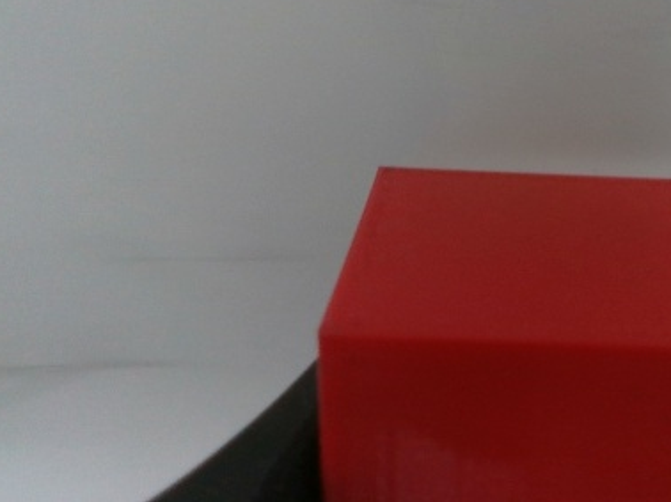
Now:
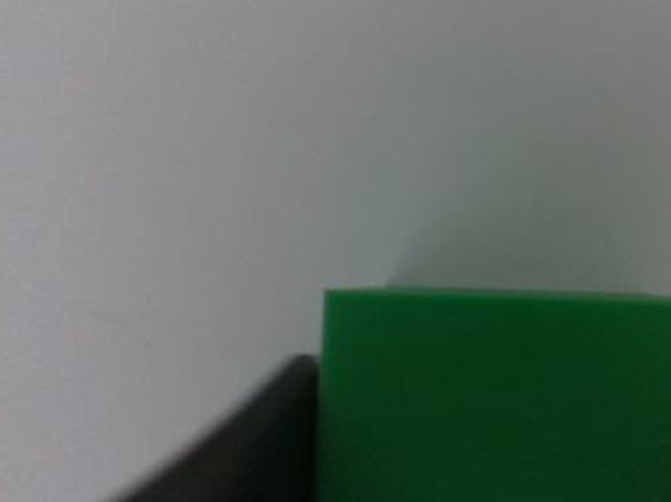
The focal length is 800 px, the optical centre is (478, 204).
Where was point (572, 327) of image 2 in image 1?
moved
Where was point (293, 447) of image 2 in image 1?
on the gripper
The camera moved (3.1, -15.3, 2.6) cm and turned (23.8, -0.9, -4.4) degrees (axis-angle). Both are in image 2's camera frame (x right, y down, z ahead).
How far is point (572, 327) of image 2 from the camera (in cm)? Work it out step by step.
Match in image 1: it moved, so can't triangulate
Estimated depth ≈ 10.4 cm
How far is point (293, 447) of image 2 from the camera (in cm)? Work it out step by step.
Match in image 1: it moves with the camera, so can't triangulate
Estimated depth ≈ 9.4 cm
